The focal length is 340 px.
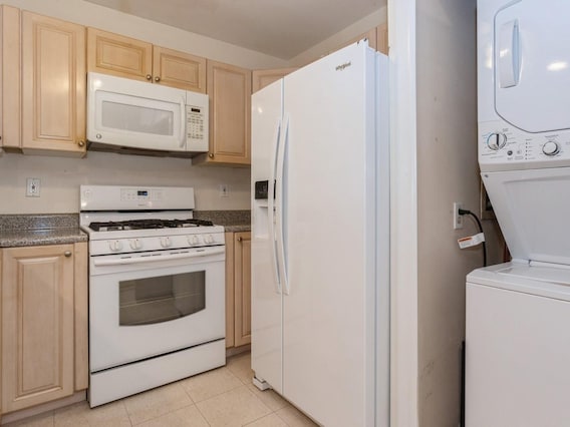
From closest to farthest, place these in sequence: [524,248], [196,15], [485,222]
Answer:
1. [524,248]
2. [485,222]
3. [196,15]

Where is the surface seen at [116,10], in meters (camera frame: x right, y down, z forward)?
(-1.18, -1.43, 2.42)

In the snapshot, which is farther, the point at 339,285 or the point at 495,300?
the point at 339,285

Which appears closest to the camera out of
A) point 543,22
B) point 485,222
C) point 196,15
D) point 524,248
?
point 543,22

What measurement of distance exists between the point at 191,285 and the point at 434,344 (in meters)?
1.40

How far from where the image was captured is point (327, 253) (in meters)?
1.47

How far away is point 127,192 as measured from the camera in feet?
7.89

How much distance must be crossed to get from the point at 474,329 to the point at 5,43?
2577mm

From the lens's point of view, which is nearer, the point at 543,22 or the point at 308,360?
the point at 543,22

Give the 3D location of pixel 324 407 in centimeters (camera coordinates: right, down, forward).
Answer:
(18, 86, 151)

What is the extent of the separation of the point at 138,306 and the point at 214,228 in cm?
63

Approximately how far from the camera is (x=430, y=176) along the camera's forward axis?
1380mm

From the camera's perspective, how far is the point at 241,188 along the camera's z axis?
3.00 meters

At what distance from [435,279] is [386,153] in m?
0.55

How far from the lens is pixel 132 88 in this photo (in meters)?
2.13

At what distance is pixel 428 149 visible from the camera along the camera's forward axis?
137 cm

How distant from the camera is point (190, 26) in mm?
2648

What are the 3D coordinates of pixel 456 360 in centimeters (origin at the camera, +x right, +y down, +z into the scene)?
(77, 66, 153)

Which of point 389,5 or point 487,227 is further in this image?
point 487,227

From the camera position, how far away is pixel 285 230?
170 centimetres

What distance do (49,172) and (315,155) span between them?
1.79 m

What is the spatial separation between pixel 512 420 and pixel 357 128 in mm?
1133

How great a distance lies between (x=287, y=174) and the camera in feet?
5.57
